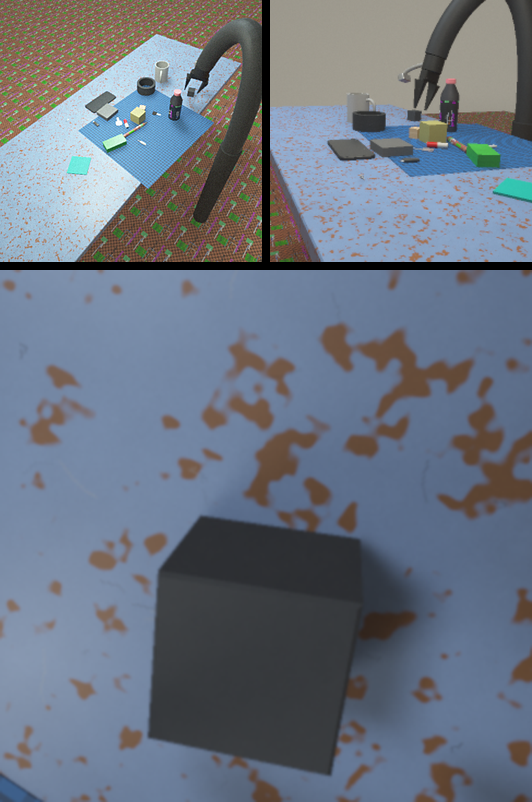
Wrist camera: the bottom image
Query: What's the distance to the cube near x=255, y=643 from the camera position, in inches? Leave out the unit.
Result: 4
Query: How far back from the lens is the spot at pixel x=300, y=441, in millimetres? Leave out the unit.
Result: 130
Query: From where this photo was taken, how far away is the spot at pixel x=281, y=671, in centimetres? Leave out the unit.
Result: 11
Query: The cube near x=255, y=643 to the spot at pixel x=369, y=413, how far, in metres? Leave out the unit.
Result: 0.05
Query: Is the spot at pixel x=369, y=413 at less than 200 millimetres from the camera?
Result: Yes
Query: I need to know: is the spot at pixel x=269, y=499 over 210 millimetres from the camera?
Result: No
